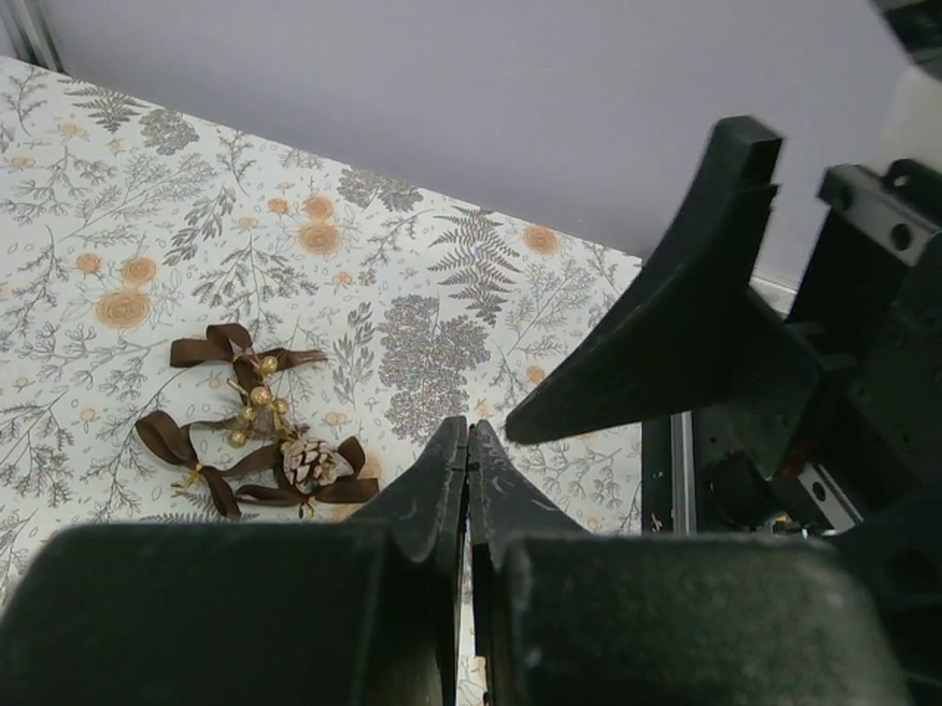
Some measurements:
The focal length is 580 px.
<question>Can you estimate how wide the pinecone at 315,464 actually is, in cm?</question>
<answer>I'd estimate 4.0 cm.</answer>
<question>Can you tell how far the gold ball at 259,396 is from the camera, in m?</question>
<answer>Roughly 0.425 m from the viewpoint.</answer>
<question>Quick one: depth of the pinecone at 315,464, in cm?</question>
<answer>I'd say 41.3 cm.</answer>
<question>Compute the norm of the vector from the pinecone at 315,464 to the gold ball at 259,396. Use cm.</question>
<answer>I get 6.7 cm.</answer>
